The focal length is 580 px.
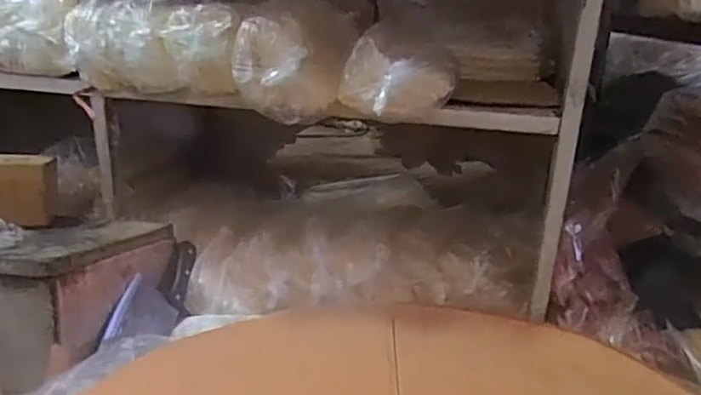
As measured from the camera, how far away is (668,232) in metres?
0.886

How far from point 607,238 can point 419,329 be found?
33.9 cm

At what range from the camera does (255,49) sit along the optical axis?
79.6 cm

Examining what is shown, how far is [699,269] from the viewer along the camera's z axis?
885mm

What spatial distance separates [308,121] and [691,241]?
0.612 metres

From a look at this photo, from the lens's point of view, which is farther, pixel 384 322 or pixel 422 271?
pixel 422 271

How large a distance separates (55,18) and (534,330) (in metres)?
0.879

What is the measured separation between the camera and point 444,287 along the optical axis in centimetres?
100.9

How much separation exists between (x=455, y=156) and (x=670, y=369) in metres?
0.615

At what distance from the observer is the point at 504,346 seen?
84.8cm

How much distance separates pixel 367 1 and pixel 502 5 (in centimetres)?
26.0

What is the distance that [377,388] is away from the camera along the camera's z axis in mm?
769

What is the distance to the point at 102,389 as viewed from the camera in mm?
724

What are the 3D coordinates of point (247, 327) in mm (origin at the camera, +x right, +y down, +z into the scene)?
(-157, 198, 878)

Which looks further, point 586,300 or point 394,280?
point 394,280

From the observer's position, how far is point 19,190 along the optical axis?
94.1 cm

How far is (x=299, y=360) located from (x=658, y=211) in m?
0.625

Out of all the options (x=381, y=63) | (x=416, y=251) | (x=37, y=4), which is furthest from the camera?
(x=416, y=251)

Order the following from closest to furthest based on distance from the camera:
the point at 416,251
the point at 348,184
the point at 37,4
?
the point at 37,4 → the point at 416,251 → the point at 348,184

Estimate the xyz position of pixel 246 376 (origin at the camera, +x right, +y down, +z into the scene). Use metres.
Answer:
(-0.144, 0.248, 0.799)

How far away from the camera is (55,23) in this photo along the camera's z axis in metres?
0.894

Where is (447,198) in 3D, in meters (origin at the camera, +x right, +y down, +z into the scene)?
(0.219, 0.003, 1.307)

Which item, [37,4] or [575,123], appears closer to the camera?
[575,123]
